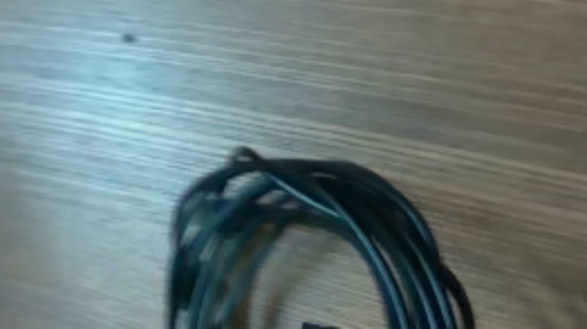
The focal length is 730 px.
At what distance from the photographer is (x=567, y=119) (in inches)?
9.56

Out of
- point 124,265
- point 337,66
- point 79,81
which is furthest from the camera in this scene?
point 79,81

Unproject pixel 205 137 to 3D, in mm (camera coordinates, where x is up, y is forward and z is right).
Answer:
(11, 292, -35)

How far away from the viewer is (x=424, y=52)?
263 millimetres

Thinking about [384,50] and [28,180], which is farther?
[28,180]

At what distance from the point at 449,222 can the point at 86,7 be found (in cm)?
18.6

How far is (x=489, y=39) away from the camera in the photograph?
255 millimetres

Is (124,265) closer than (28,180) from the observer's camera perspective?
Yes

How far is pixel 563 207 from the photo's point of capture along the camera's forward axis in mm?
240

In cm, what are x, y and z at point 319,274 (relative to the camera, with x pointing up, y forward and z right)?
(-3.9, 26.8, 0.9)

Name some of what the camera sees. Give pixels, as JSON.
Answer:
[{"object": "coil", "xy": [433, 307]}]

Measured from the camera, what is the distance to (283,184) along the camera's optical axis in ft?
0.83

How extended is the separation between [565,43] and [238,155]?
127 mm

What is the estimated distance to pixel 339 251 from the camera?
266 mm

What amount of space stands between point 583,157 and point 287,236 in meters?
0.11

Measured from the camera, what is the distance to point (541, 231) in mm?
242

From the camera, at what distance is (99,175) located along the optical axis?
1.010ft

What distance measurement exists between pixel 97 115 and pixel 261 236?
9.5 centimetres
